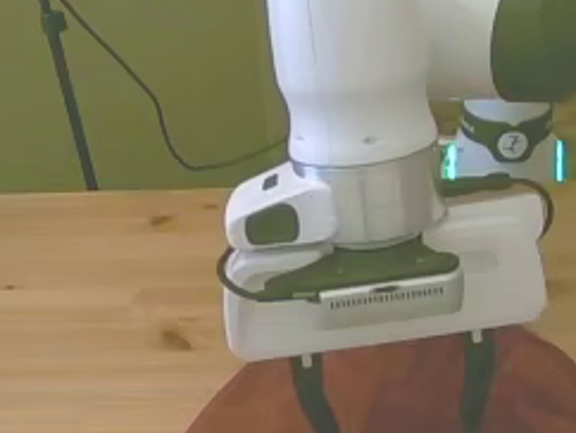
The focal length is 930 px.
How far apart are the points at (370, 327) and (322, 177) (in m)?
0.110
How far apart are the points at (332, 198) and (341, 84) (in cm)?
6.6
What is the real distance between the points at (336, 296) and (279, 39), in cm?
15.9
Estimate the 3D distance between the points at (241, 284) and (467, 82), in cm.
18.1
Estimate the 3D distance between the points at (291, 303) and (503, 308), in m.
0.131
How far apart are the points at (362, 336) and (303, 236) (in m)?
0.085
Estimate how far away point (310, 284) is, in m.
0.564
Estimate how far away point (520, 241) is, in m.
0.557
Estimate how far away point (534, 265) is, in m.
0.564
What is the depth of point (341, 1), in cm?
47.2
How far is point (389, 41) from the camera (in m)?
0.485
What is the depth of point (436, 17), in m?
0.539
